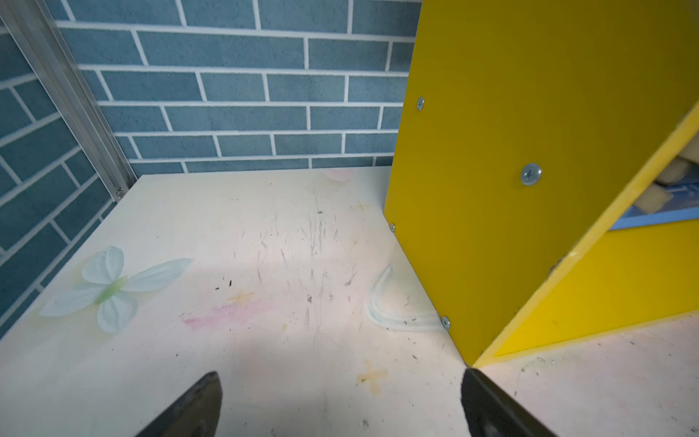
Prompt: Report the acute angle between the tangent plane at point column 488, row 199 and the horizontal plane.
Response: About 90°.

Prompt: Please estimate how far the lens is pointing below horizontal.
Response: About 36°.

